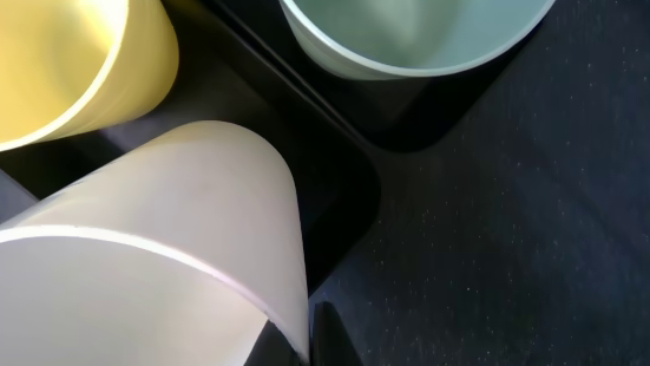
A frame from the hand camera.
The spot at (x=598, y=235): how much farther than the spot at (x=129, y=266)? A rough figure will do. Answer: 77 mm
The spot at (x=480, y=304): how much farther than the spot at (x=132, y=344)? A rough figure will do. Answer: 81 mm
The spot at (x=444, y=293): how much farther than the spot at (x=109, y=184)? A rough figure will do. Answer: 107 mm
